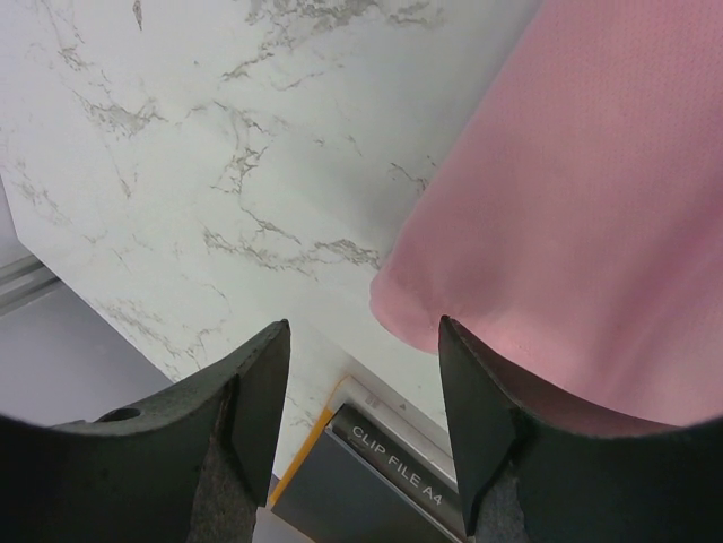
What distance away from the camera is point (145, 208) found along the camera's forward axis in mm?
273

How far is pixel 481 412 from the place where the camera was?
0.305ft

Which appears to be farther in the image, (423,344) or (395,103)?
(423,344)

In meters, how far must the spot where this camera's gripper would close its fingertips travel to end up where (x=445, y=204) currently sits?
0.051

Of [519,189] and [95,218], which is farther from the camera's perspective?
[95,218]

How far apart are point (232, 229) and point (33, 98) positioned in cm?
17.4

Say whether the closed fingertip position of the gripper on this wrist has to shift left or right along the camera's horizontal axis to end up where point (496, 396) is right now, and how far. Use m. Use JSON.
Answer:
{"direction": "right", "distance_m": 0.026}

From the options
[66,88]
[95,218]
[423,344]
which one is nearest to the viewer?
[423,344]

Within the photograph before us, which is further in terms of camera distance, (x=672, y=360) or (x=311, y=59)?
(x=311, y=59)

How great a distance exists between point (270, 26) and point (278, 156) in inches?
2.00

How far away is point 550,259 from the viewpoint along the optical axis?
149 mm

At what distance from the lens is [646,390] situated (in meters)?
0.138

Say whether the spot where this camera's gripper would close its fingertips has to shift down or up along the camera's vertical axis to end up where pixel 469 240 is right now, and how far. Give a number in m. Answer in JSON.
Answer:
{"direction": "up", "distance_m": 0.030}

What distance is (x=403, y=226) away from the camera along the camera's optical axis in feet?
0.526

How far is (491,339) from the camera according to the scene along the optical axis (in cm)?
17.4

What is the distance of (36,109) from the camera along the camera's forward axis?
286 mm

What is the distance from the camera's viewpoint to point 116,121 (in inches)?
9.65

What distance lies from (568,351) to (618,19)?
10.5cm

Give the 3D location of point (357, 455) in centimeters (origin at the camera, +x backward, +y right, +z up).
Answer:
(-20.7, -0.5, -8.5)

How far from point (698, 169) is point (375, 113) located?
0.100 metres

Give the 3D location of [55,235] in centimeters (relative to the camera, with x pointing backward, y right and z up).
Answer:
(-36.9, -26.2, 3.1)

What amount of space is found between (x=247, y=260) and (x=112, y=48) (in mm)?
124

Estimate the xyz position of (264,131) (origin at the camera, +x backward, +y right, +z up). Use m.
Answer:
(-0.191, -0.045, 0.061)

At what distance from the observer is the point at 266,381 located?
0.113 meters

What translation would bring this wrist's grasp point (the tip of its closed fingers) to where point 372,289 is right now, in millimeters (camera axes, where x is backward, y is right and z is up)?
(-39, 4, 12)

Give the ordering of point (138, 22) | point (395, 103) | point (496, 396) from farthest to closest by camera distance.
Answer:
1. point (138, 22)
2. point (395, 103)
3. point (496, 396)

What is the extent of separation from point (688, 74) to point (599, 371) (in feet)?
0.307
